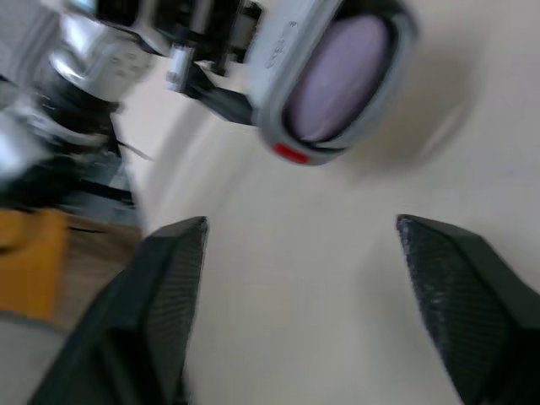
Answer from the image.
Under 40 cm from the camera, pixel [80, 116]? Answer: Yes
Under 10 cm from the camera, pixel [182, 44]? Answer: No
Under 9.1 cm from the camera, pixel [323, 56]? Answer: No
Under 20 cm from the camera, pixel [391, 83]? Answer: Yes
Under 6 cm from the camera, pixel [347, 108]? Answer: No
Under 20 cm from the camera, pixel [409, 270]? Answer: Yes
